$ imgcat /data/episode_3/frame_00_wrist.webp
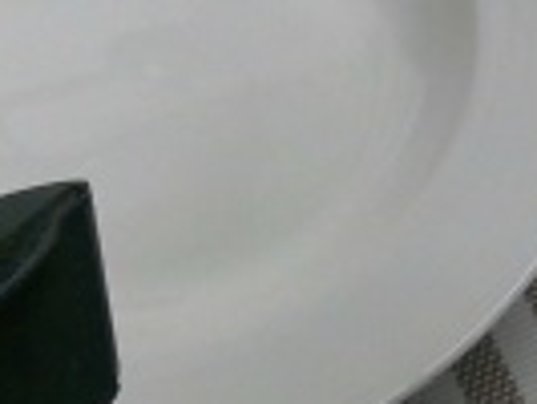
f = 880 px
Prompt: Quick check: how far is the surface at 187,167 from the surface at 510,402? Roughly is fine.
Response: Approximately 9 centimetres

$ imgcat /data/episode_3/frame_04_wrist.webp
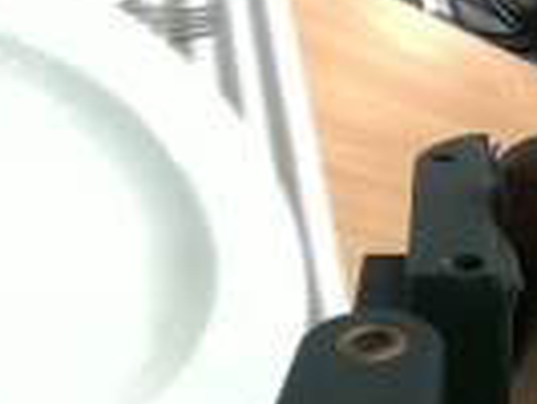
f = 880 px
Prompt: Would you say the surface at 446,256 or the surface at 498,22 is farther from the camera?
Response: The surface at 498,22

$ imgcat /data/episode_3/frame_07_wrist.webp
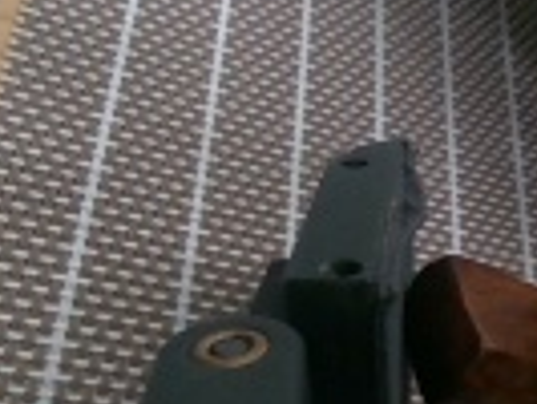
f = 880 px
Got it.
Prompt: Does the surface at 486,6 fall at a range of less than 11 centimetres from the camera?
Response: No

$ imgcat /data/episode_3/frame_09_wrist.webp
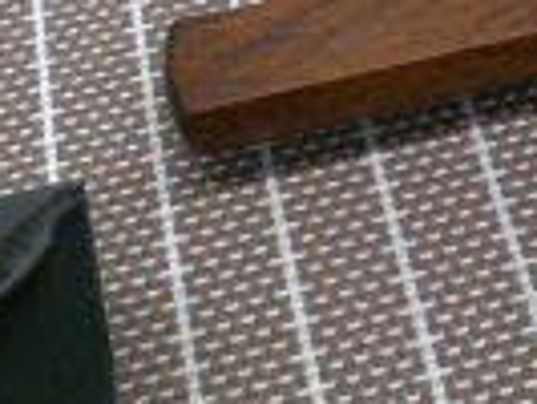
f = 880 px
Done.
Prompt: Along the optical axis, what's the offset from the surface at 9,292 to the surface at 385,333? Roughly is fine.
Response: Approximately 2 centimetres

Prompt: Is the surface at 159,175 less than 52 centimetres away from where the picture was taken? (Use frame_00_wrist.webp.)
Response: Yes

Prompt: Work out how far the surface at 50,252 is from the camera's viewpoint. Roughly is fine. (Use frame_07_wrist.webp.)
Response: Approximately 11 centimetres

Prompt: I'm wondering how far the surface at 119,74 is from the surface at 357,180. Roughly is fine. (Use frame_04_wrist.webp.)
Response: Approximately 13 centimetres

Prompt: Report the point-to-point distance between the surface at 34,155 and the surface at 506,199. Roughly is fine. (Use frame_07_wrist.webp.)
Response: Approximately 7 centimetres

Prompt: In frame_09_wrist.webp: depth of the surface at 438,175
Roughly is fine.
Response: Approximately 10 centimetres

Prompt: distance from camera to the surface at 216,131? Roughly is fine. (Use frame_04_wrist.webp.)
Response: Approximately 34 centimetres

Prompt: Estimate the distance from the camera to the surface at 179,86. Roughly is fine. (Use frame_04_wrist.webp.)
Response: Approximately 34 centimetres

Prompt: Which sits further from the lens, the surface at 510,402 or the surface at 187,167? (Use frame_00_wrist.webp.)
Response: The surface at 187,167

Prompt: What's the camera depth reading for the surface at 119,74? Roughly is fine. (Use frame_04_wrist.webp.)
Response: Approximately 33 centimetres

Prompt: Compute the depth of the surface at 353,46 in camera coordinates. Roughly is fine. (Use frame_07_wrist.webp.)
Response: Approximately 14 centimetres

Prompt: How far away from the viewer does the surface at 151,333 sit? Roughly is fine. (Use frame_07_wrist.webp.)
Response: Approximately 11 centimetres

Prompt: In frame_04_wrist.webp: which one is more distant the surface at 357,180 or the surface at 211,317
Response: The surface at 357,180

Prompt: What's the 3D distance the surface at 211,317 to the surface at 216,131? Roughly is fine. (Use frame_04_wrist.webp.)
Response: Approximately 8 centimetres

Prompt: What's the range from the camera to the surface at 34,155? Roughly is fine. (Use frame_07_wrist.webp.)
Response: Approximately 11 centimetres

